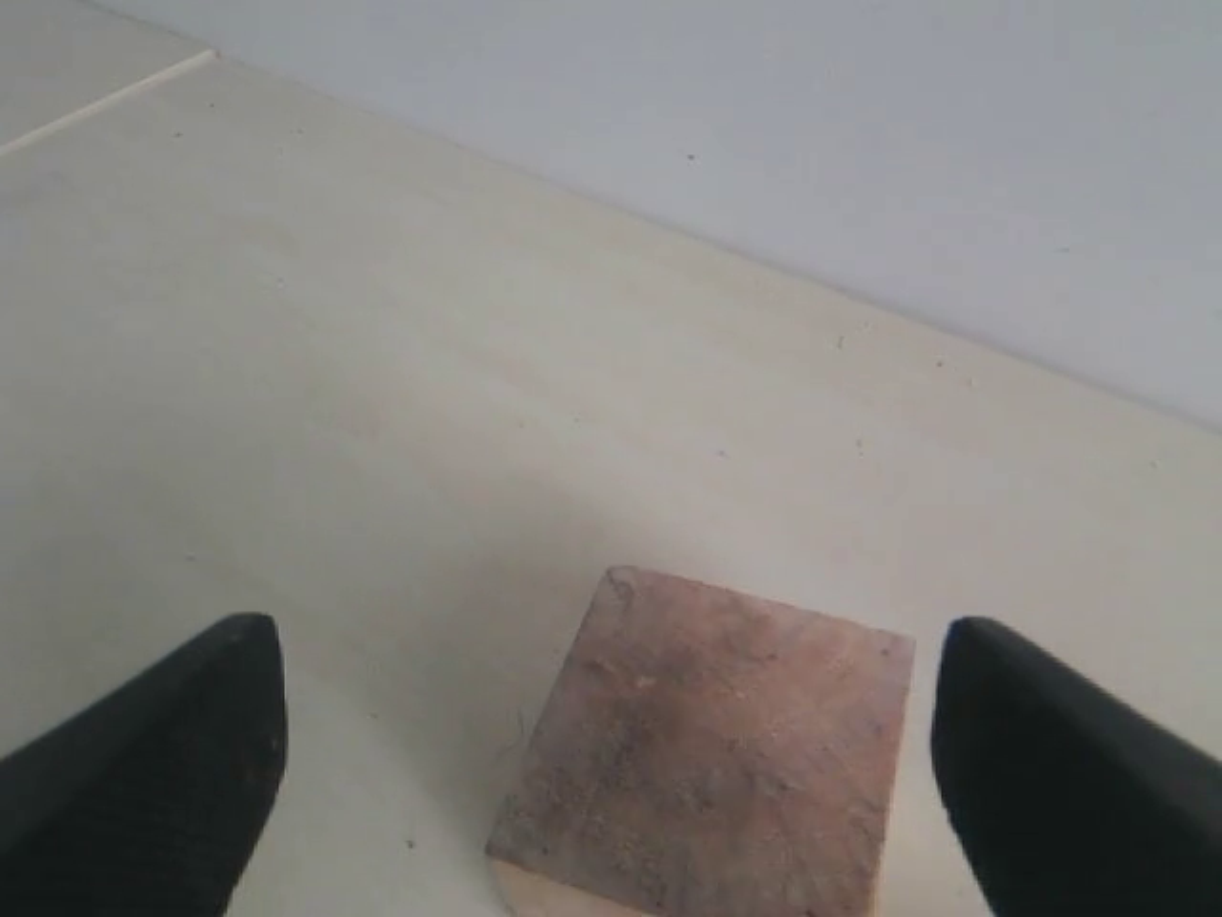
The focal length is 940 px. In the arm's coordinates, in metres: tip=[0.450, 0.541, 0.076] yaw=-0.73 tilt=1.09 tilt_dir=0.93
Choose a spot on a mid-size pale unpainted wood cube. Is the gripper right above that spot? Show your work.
Mid-size pale unpainted wood cube: at (707, 747)
Where the gripper would land: (641, 797)
Error right in the picture ≈ 0.011 m
Error up in the picture ≈ 0.009 m
Picture right, in the arm's axes = (cos(yaw), sin(yaw)) = (cos(-0.73), sin(-0.73)) = (0.745, -0.667)
Picture up, in the arm's axes = (-sin(yaw), cos(yaw)) = (0.667, 0.745)
Move = error right × picture right + error up × picture up = 0.011 × (0.745, -0.667) + 0.009 × (0.667, 0.745) = (0.014, -0.001) m
New position = tip + move = (0.450, 0.541) + (0.014, -0.001) = (0.464, 0.540) m
Distance to move = √(0.014² + (-0.001)²) = 0.014 m
Lined up (within 0.02 m)? 0.014 < 0.02, so yes
